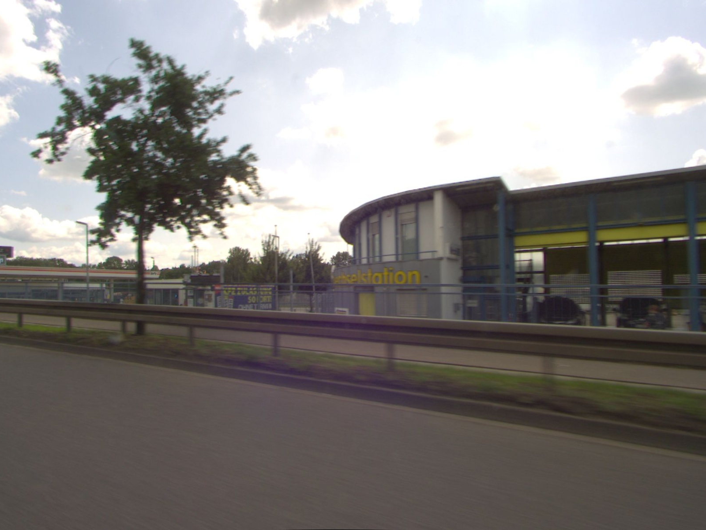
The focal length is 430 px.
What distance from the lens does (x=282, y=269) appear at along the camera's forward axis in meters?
34.0

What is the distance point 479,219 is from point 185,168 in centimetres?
1534

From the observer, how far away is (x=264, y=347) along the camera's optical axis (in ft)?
27.3

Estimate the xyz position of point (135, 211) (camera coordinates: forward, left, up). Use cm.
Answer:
(912, 468, 111)

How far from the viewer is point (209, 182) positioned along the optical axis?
900cm

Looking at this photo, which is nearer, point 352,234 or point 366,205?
point 366,205

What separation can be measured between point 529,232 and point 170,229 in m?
14.6

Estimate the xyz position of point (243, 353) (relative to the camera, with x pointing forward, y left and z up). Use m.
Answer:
(6.92, 1.78, -1.38)

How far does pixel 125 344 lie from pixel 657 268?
2770cm

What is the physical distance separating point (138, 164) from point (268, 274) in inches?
972

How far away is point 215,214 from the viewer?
10.8m

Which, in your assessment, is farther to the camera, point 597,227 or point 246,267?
point 246,267

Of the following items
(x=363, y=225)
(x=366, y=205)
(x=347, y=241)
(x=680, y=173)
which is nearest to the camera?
(x=680, y=173)

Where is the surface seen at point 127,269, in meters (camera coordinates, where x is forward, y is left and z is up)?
(54.91, 29.30, -0.58)

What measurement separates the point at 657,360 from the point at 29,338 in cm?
1082

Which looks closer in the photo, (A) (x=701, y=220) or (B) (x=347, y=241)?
(A) (x=701, y=220)

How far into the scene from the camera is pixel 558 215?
61.1ft

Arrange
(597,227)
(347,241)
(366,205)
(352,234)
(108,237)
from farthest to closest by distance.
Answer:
(347,241), (352,234), (366,205), (597,227), (108,237)

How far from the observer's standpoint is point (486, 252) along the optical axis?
20250mm

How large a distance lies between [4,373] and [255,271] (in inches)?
1075

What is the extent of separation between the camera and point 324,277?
126ft

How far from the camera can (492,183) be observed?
1766cm

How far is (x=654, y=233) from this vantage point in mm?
16904
